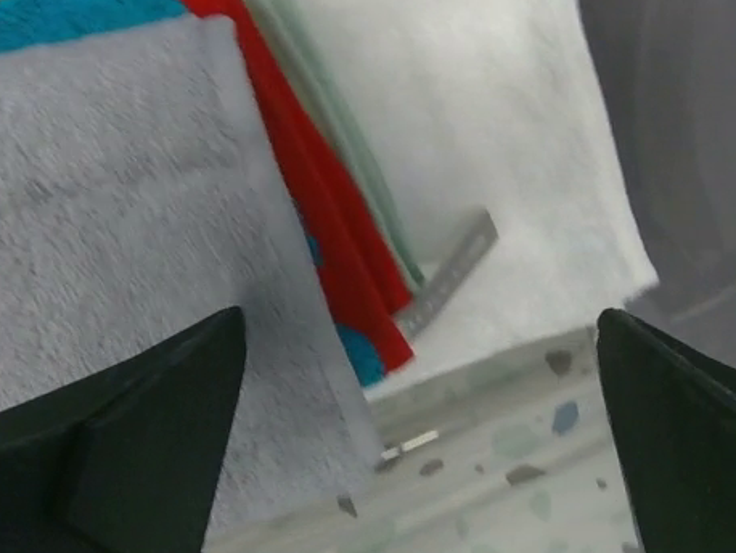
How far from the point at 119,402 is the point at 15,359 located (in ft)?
0.233

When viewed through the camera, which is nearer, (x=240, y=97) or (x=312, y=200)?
(x=240, y=97)

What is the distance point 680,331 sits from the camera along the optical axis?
0.223 metres

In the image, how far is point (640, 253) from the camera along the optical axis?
0.682 feet

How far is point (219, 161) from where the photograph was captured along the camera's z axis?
14.0 cm

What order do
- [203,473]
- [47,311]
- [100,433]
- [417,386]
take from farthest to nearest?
[417,386] > [47,311] > [203,473] > [100,433]

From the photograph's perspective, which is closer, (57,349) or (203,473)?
(203,473)

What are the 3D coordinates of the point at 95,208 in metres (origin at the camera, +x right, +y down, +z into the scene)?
(-0.059, -0.015, 0.142)

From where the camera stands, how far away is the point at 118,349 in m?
0.153

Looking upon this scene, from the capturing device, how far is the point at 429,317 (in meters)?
0.208

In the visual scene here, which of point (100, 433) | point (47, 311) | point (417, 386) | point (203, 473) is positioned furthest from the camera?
point (417, 386)

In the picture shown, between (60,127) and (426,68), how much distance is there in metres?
0.103

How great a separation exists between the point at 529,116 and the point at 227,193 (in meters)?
0.104

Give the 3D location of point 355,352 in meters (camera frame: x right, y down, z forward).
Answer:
(-0.003, 0.021, 0.181)

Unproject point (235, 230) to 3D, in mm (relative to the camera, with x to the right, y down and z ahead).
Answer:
(-30, -10, 146)

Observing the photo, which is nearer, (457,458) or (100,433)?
(100,433)

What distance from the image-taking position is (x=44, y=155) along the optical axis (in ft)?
0.450

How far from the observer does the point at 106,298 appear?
148 mm

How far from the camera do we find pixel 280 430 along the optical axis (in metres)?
0.165

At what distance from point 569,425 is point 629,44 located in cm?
15.6

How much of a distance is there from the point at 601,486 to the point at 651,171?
0.485ft

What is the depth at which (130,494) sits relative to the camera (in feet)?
0.320

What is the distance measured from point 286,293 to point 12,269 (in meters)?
0.059
